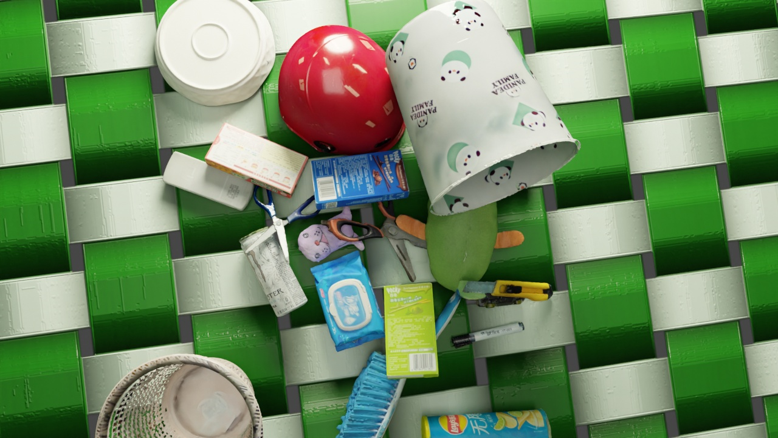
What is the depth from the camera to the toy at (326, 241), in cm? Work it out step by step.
Edges: (299, 249), (352, 229)
Real size parallel to the image plane ≈ 9.8 cm
Apparent size = √((352 − 299)² + (249 − 229)²) = 57 px
Focal length ≈ 560 px
Distance from the camera = focal length × real size / apparent size = 560 × 9.8 / 57 = 96.3 cm
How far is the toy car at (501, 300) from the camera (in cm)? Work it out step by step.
Edges: (477, 300), (523, 300)
Real size parallel to the image plane ≈ 8.1 cm
Apparent size = 523 − 477 = 46 px
Distance from the camera = focal length × real size / apparent size = 560 × 8.1 / 46 = 98.6 cm
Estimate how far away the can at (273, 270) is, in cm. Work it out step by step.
Edges: (255, 231), (291, 311)
Real size parallel to the image plane ≈ 14.9 cm
Apparent size = √((291 − 255)² + (311 − 231)²) = 88 px
Distance from the camera = focal length × real size / apparent size = 560 × 14.9 / 88 = 94.8 cm
